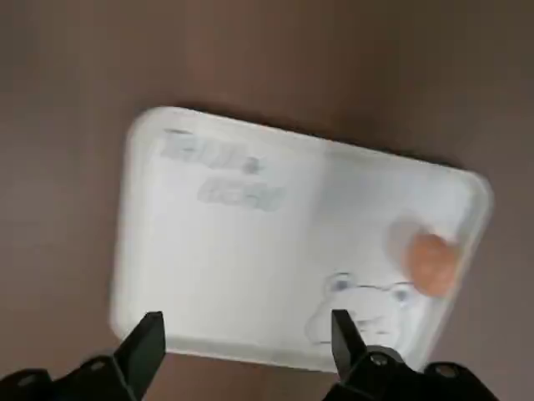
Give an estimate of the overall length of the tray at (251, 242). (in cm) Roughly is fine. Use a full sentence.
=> The true length of the tray at (251, 242), not its pixel size, is 33 cm.
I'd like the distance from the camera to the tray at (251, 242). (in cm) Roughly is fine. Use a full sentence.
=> In camera coordinates, the tray at (251, 242) has a depth of 29 cm.
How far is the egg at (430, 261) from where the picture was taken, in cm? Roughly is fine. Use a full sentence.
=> The egg at (430, 261) appears at a camera distance of 28 cm.
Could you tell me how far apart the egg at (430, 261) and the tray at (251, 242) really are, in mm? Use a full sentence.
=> As the crow flies, the egg at (430, 261) to the tray at (251, 242) is 156 mm.
